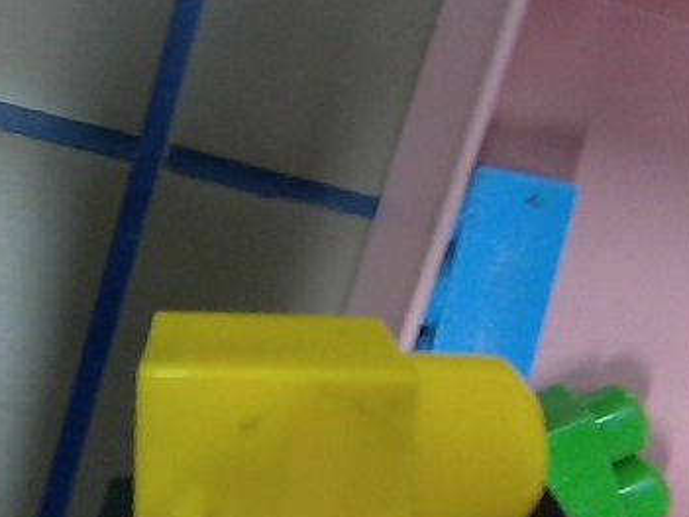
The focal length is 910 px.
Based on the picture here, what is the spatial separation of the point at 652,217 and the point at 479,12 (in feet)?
0.449

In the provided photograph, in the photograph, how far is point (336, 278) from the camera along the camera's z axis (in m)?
0.356

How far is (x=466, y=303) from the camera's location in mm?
328

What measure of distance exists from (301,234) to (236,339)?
22.0 cm

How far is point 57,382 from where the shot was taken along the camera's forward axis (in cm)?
34.5

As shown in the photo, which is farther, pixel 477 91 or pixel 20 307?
pixel 20 307

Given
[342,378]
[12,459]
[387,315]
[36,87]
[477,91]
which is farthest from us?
[12,459]

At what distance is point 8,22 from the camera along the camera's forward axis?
0.314 metres

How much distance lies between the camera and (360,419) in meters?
0.119

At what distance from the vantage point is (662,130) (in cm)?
36.3

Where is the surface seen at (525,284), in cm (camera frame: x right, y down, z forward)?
(6.3, 0.9, 33.0)

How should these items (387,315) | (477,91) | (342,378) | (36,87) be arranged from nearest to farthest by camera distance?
(342,378) < (477,91) < (387,315) < (36,87)

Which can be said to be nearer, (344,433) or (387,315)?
(344,433)

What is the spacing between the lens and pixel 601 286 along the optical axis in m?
0.372

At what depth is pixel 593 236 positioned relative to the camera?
367 mm

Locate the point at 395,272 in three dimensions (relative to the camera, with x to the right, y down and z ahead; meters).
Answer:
(0.016, 0.004, 0.292)

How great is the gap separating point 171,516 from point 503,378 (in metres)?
0.050

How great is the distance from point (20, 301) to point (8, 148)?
0.058 m

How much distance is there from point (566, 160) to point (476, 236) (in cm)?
6.1

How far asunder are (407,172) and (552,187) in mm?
51

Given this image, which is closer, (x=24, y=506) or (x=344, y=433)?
(x=344, y=433)

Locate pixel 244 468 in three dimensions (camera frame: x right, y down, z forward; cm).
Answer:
(-1.3, 2.7, 11.7)

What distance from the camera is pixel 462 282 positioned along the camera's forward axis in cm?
32.6
